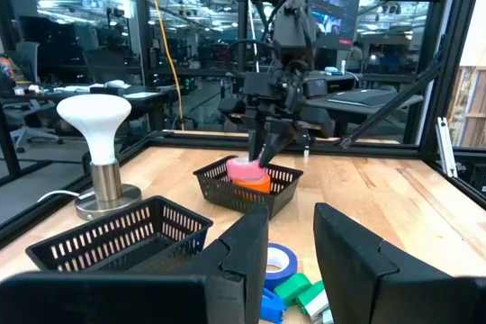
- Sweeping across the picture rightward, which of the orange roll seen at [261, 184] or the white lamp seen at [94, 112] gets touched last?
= the orange roll
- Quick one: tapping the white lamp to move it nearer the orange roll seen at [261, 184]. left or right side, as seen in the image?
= left
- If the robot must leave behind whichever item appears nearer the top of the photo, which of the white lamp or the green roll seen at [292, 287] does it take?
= the green roll
